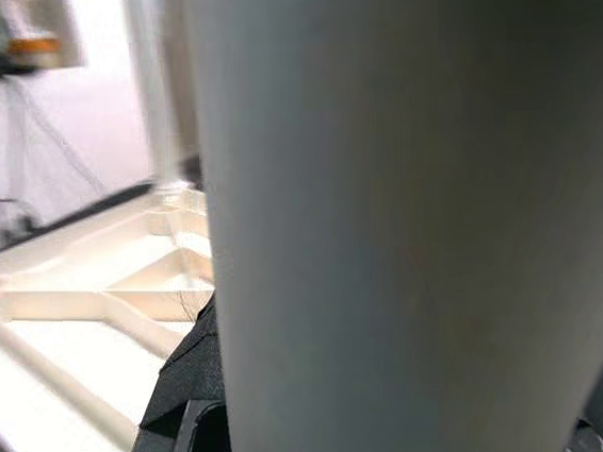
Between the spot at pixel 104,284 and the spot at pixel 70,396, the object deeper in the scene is the spot at pixel 104,284.
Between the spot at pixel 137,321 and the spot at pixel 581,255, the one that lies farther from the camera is the spot at pixel 137,321.
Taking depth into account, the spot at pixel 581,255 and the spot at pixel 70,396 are 32.2 centimetres apart.
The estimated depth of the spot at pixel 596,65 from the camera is 4.0 centimetres.
